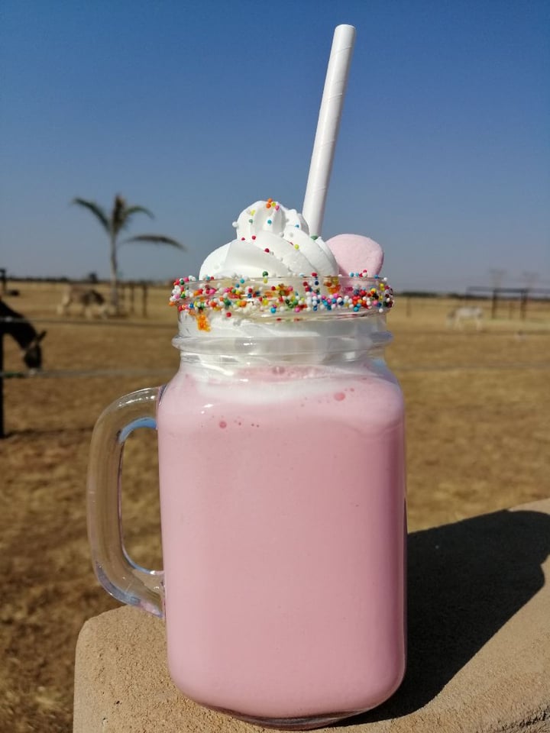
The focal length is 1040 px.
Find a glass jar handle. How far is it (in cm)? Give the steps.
Position in the image: (110, 504)
Endpoints: (117, 401), (124, 602)
Size in pixels = √((124 − 117)² + (602 − 401)²) = 201 px
Physical size ≈ 6.3 cm
Distance = focal length × physical size ÷ size in pixels = 1040 × 6.3 ÷ 201 = 32.6 cm
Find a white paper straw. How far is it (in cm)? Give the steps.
Position in the image: (328, 126)
Endpoints: (311, 233), (346, 25)
Size in pixels = √((346 − 311)² + (233 − 25)²) = 211 px
Physical size ≈ 6.4 cm
Distance = focal length × physical size ÷ size in pixels = 1040 × 6.4 ÷ 211 = 31.5 cm
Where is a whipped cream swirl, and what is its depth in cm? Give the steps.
Position in the image: (270, 246)
Endpoints: (205, 259), (325, 244)
Size in pixels = √((325 − 205)² + (259 − 244)²) = 121 px
Physical size ≈ 3.5 cm
Distance = focal length × physical size ÷ size in pixels = 1040 × 3.5 ÷ 121 = 30.1 cm
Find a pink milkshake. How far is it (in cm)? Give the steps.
Position in the image: (283, 538)
Endpoints: (279, 367), (289, 718)
Size in pixels = √((289 − 279)² + (718 − 367)²) = 351 px
Physical size ≈ 9.7 cm
Distance = focal length × physical size ÷ size in pixels = 1040 × 9.7 ÷ 351 = 28.7 cm
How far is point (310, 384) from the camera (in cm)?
28.0
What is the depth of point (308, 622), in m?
0.286
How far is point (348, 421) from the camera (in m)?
0.280
